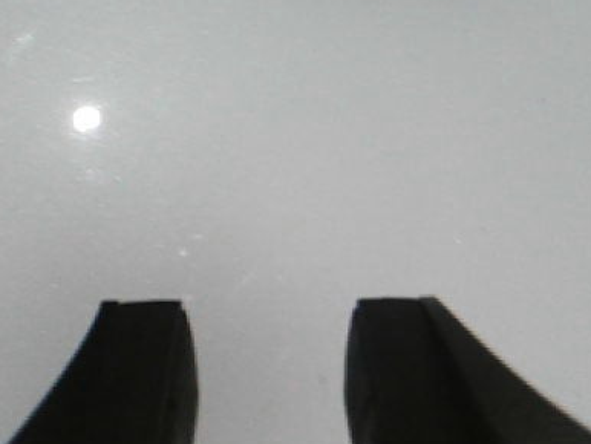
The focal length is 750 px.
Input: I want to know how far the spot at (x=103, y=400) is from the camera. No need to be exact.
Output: roughly 9 centimeters
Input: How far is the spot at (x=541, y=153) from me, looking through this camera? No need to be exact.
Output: roughly 38 centimeters
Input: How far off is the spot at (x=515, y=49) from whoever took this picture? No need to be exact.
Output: roughly 41 centimeters
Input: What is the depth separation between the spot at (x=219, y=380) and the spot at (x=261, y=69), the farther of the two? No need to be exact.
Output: roughly 6 centimeters
